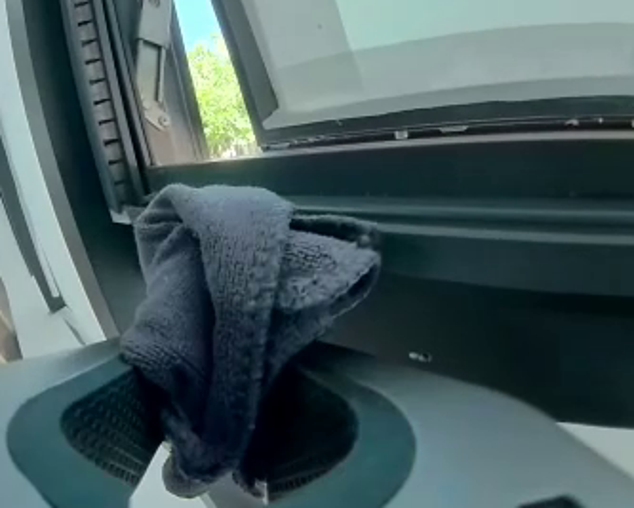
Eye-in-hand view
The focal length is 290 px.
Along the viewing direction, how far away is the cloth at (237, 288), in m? ~0.077 m
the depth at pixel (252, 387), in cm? ~7.6 cm
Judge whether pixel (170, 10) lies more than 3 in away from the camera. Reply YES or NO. YES
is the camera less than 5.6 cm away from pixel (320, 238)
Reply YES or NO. NO
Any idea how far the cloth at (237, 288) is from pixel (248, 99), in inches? ~9.5 in
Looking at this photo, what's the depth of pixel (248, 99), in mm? ~251 mm
